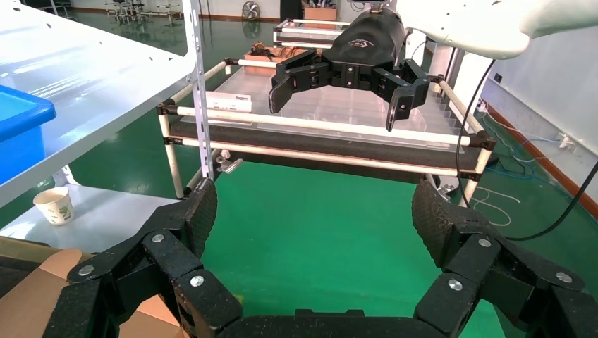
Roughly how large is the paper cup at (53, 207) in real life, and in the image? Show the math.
Real span ≈ 9.4 cm
Edges: (49, 189), (58, 224)
Span in pixels = √((58 − 49)² + (224 − 189)²) = 36 px
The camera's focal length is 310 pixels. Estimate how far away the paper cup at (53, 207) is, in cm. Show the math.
Distance = focal length × real span ÷ span in pixels = 310 × 9.4 ÷ 36 = 80.9 cm
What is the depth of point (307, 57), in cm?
29.8
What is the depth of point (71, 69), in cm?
51.7
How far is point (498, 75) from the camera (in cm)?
285.7
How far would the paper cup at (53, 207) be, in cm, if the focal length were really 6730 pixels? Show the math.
Distance = focal length × real span ÷ span in pixels = 6730 × 9.4 ÷ 36 = 1757.3 cm
